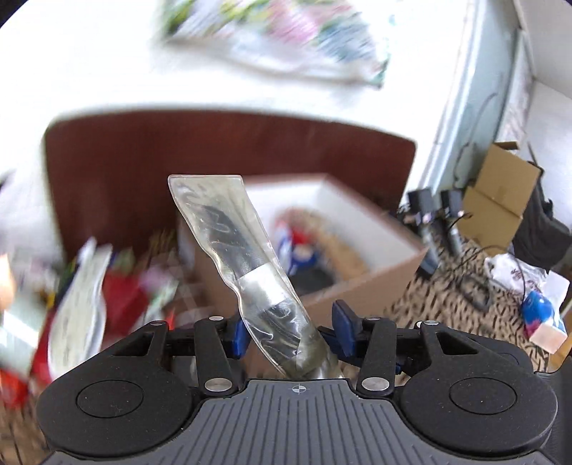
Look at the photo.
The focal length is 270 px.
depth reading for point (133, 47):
239 millimetres
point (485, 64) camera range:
780 millimetres
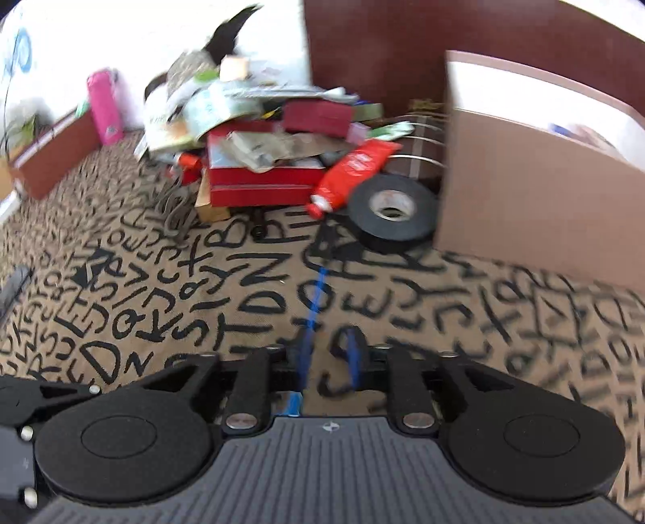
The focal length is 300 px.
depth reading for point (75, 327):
206 millimetres
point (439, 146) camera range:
294 millimetres
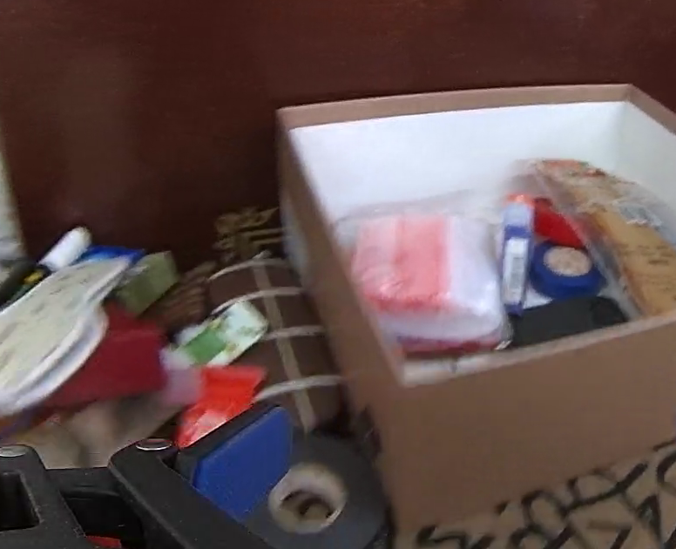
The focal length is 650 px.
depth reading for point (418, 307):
381 millimetres
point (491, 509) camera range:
329 millimetres
